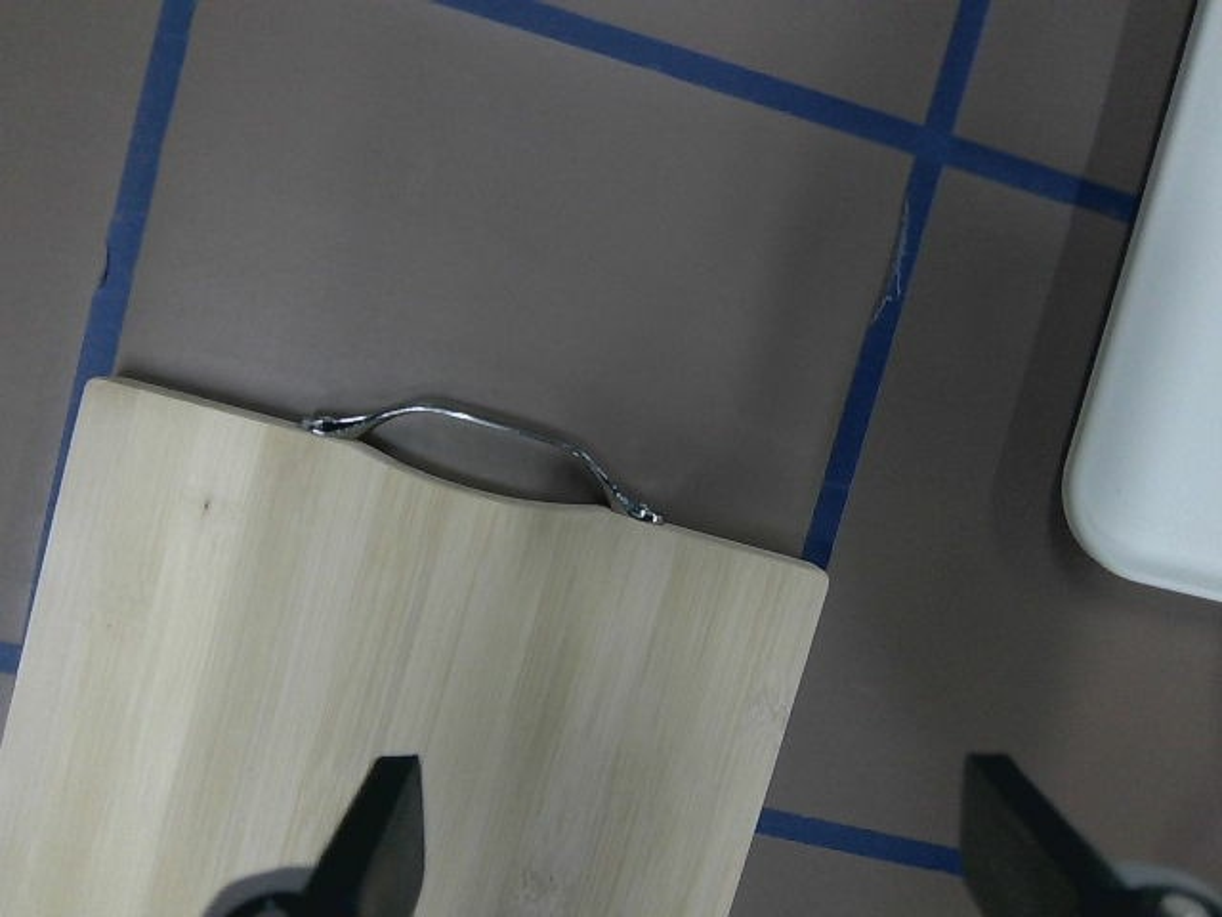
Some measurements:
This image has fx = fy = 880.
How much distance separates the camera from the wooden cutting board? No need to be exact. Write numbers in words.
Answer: Twenty-seven centimetres
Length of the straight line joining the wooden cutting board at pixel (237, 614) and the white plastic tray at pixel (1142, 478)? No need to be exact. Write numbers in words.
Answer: Thirty-one centimetres
